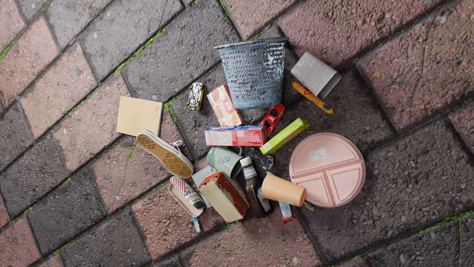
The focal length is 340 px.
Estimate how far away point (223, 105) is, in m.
1.16
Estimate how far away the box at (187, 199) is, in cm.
122.1
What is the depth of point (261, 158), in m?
1.10
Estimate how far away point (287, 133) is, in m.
1.04
